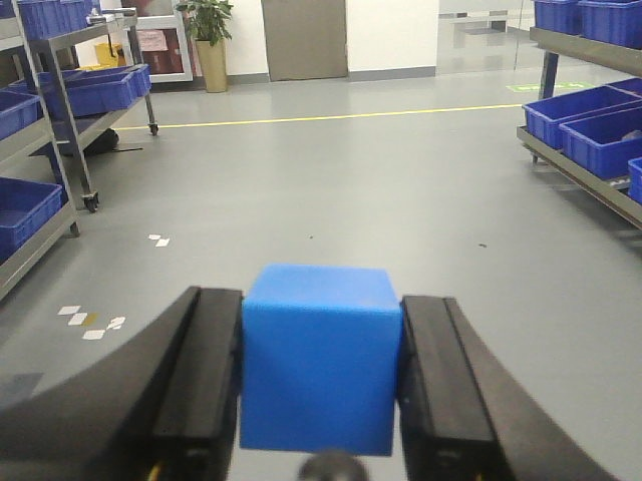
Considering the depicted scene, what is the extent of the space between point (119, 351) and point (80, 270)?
7.233ft

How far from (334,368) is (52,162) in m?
2.465

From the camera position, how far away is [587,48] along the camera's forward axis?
2.054 m

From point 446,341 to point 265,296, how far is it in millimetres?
38

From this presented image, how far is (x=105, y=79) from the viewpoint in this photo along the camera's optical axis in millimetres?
3283

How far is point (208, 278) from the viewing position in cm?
197.1

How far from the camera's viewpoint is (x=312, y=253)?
2085mm

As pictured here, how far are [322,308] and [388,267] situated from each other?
1.882 meters

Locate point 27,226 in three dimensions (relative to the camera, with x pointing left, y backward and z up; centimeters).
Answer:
(113.2, -201.0, -3.7)

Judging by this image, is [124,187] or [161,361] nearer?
[161,361]

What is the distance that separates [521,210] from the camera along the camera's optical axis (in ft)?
7.519

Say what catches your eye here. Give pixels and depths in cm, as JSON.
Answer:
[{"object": "blue block", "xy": [319, 356], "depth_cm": 10.4}, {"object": "grey floor", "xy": [401, 199], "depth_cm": 249.2}]

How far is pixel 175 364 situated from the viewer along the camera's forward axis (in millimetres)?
90

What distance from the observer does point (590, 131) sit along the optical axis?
2.248 metres

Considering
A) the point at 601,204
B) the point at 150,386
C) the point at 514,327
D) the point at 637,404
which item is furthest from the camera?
the point at 601,204

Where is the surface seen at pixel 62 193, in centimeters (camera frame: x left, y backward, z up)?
(113.3, -229.7, 11.0)

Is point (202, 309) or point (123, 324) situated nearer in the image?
point (202, 309)

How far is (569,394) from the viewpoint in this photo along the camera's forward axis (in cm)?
134.2
